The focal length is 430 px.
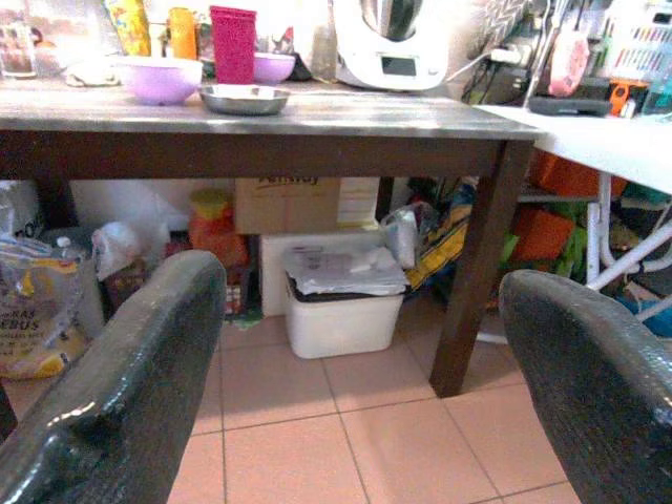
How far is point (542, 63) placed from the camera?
3.444 ft

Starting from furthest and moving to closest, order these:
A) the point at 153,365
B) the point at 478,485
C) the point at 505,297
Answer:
1. the point at 478,485
2. the point at 505,297
3. the point at 153,365

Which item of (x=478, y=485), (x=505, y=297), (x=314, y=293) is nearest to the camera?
(x=505, y=297)

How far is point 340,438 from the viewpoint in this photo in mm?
975

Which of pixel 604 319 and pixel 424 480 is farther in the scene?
pixel 424 480

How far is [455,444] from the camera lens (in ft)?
3.218

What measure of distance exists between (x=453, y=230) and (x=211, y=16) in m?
0.761

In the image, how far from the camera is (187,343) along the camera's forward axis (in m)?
0.076

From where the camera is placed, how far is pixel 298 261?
113.4 cm

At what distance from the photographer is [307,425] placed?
996 millimetres

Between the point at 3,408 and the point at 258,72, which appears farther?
the point at 258,72

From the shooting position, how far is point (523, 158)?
0.796 metres

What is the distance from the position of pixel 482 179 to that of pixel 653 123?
483mm

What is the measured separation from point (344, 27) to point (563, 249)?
3.026 ft

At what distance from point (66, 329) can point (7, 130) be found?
636 millimetres

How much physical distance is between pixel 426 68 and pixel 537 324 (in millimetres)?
1074

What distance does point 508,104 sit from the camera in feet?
3.859

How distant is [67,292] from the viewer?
0.985 meters

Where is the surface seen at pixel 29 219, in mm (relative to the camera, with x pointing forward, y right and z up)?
(1079, -789, 82)

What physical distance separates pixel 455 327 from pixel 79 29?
1.113 metres

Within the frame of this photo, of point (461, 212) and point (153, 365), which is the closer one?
point (153, 365)

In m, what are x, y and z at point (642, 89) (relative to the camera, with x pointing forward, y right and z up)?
(1.049, 0.747, 0.401)

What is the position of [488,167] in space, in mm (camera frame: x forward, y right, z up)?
(794, 277, 158)
